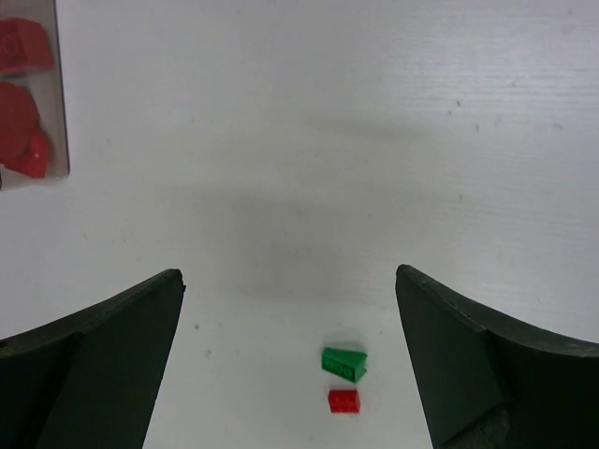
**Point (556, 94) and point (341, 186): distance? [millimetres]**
137 mm or so.

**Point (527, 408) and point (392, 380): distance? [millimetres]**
248 mm or so.

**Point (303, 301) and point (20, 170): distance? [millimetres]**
250 mm or so.

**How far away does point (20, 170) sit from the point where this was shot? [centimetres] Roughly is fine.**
Roughly 29 cm.

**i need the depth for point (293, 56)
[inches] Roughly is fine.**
Roughly 10 in.

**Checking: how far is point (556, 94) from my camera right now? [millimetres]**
Estimated at 210 mm.

